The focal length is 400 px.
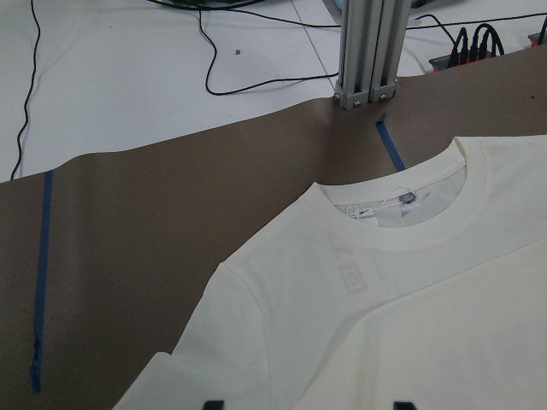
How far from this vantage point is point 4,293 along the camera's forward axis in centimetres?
40.3

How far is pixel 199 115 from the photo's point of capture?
653 millimetres

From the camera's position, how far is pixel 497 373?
318 millimetres

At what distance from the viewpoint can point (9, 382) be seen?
356mm

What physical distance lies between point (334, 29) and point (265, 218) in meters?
0.48

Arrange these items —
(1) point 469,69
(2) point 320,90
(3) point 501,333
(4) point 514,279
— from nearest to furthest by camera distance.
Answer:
(3) point 501,333 < (4) point 514,279 < (1) point 469,69 < (2) point 320,90

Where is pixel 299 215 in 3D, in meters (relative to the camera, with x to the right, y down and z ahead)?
(0.026, 0.013, 0.414)

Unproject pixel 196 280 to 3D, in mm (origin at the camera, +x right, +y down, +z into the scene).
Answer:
(-77, 76, 390)

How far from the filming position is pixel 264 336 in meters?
0.35

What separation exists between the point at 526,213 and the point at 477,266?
8.1 centimetres

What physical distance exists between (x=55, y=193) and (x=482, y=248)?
0.47 metres

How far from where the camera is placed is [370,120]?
472 mm

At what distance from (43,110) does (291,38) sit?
464mm

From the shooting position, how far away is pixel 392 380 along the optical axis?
0.32m

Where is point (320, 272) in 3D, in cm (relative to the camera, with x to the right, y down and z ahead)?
(4.5, 6.7, 38.0)

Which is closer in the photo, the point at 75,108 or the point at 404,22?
the point at 404,22

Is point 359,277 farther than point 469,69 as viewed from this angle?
No

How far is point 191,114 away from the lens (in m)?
0.66

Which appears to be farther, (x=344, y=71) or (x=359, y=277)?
(x=344, y=71)

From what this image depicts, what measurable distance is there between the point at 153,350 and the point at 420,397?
0.23m

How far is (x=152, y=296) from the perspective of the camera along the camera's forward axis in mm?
386

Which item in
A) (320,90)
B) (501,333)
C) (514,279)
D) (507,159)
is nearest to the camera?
(501,333)

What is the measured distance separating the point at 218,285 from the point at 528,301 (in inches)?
11.02
